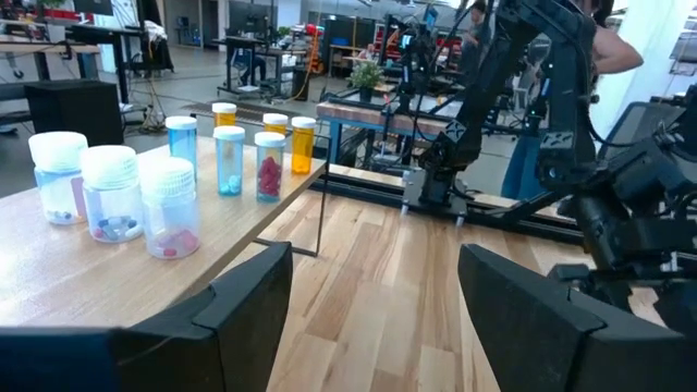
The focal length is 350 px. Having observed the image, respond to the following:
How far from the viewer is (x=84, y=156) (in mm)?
229

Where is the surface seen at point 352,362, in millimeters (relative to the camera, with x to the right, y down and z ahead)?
(2, 164, 353)

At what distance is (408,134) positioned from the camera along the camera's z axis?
1.682m

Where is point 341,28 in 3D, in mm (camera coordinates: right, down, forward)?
(-128, -2327, 4810)

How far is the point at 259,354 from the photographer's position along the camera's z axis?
3.04 inches

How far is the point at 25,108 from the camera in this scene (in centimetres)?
304.8

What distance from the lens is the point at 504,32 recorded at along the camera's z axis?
52.4 centimetres

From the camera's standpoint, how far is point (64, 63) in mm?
3353

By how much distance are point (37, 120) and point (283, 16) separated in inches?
123.71

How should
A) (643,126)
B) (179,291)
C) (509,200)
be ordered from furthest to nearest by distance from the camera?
1. (643,126)
2. (509,200)
3. (179,291)

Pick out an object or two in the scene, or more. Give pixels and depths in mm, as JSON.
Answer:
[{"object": "bottles", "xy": [169, 207], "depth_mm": 231}, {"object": "shelf", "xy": [65, 277], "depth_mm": 205}]

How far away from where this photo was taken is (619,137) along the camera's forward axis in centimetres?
273.4

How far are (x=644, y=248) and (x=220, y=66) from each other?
5692mm

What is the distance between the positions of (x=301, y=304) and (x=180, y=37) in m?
5.605

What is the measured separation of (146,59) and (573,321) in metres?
5.374

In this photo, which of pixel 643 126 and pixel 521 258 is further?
pixel 643 126

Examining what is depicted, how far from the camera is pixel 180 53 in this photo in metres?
5.126

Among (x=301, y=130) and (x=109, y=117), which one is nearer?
(x=301, y=130)
